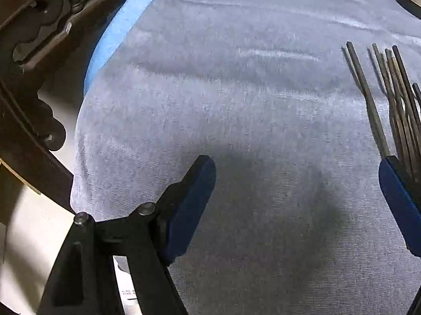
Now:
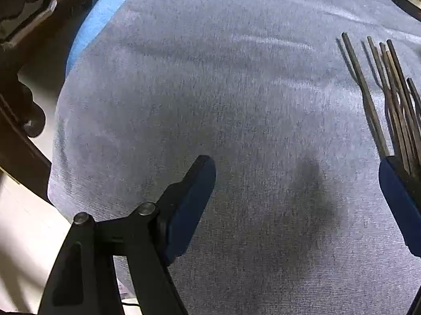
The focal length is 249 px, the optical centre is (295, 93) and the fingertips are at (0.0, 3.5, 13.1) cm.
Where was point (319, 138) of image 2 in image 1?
[323, 147]
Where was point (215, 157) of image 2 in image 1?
[220, 164]
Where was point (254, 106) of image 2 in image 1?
[260, 118]
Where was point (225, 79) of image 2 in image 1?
[232, 93]
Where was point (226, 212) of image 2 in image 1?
[231, 217]
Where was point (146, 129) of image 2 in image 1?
[159, 142]
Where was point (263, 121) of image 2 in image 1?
[269, 132]
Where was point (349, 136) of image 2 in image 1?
[352, 144]
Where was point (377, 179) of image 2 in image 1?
[378, 183]
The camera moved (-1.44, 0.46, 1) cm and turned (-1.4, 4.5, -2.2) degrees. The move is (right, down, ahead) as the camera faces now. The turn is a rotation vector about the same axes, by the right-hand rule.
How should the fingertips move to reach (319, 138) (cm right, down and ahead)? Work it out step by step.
Same point in image 1: (323, 147)
Lens distortion: small
Corrected for the turn = (323, 147) rotated by (1.4, -4.5, 2.2) degrees = (301, 141)
Disparity in x = 301 - 319 = -18 px
Pixels from centre = 301 - 295 = 6 px
Depth = (focal length · move right - pixels from centre · move ahead) / disparity = (249 · (-1.44) - 6 · 1) / (-18) = (-358.56 - 6) / (-18) = -364.56 / (-18) = 20.3 cm
Right of the camera = (x - centre x) · depth / focal length = (319 - 295) · 20.3 / 249 = 2.0 cm
Down from the camera = (y - centre y) · depth / focal length = (138 - 93) · 20.3 / 249 = 3.7 cm
Offset = (right, down, depth) - fingertips = (2.0, 3.7, 20.3) - (0.0, 3.5, 13.1) = (2.0, 0.2, 7.2) cm
Between the fingers? no
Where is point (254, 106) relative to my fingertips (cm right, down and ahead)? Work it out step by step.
Same point in image 1: (260, 118)
Lens distortion: small
Corrected for the turn = (260, 118) rotated by (1.4, -4.5, 2.2) degrees = (239, 110)
Disparity in x = 239 - 254 = -15 px
Pixels from centre = 239 - 295 = -56 px
Depth = (focal length · move right - pixels from centre · move ahead) / disparity = (249 · (-1.44) - (-56) · 1) / (-15) = (-358.56 - (-56)) / (-15) = -302.56 / (-15) = 20.2 cm
Right of the camera = (x - centre x) · depth / focal length = (254 - 295) · 20.2 / 249 = -3.3 cm
Down from the camera = (y - centre y) · depth / focal length = (106 - 93) · 20.2 / 249 = 1.1 cm
Offset = (right, down, depth) - fingertips = (-3.3, 1.1, 20.2) - (0.0, 3.5, 13.1) = (-3.3, -2.4, 7.1) cm
Between the fingers? no
